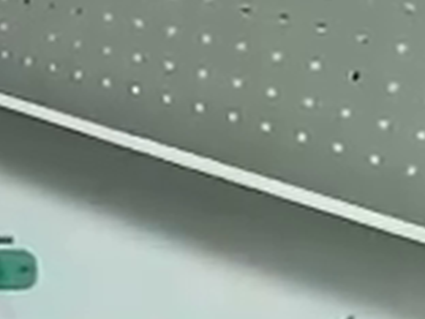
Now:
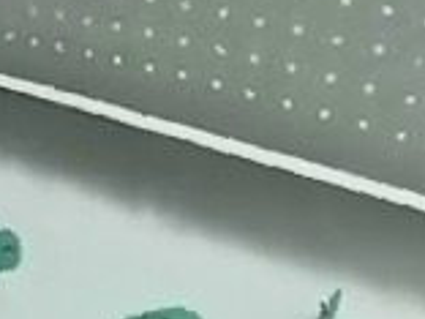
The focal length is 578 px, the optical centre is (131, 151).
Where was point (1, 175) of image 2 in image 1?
[16, 197]
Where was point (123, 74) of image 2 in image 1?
[141, 104]
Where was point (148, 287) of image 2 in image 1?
[164, 310]
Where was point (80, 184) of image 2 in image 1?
[96, 209]
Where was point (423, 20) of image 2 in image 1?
out of view
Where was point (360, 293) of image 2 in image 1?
out of view
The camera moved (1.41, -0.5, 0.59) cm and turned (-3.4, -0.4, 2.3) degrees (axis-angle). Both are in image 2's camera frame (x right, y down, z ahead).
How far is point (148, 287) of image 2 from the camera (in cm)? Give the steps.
Same point in image 1: (164, 310)
Lens distortion: too large to triangulate
Depth by eye ≈ 30.2 cm
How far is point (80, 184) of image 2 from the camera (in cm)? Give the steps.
Same point in image 1: (96, 209)
Lens distortion: small
With the camera's turn undone = (96, 209) rotated by (3.4, 0.4, -2.3) degrees = (102, 176)
Shift in x = 102 - 80 = 22 px
Pixels from centre = 102 - 131 = -29 px
Depth = (focal length × move right - pixels from centre × move ahead) / shift = (578 × 1.41 - (-29) × 0.59) / 22 = (814.98 - (-17.11)) / 22 = 832.09 / 22 = 37.8 cm
